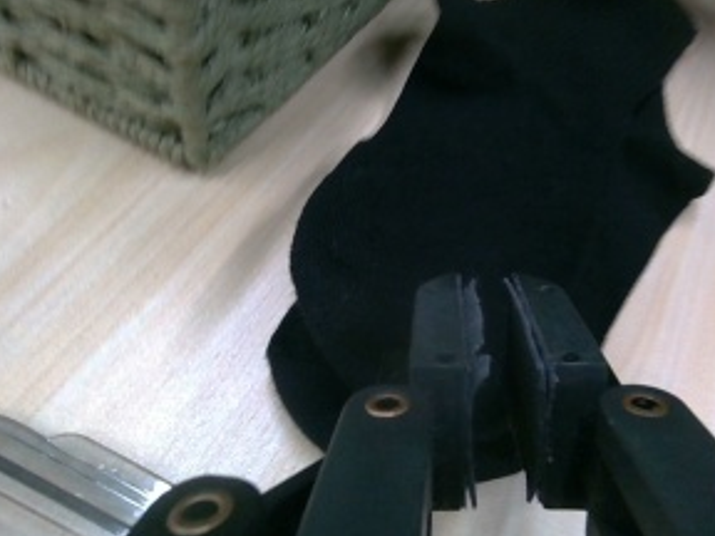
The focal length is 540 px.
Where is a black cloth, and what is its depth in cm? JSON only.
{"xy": [520, 174], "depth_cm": 18.5}
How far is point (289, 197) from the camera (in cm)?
16.0
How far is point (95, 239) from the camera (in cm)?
13.6
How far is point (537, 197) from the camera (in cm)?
18.1
